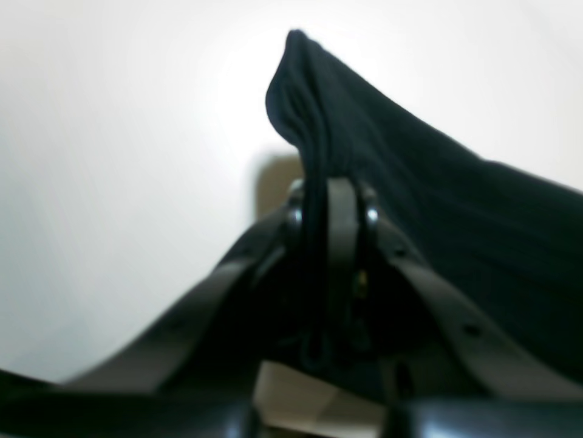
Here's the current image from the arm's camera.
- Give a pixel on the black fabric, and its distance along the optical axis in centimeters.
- 473,243, 22.1 cm
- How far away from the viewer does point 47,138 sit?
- 22.5 cm
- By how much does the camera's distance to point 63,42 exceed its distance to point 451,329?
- 17.9 cm
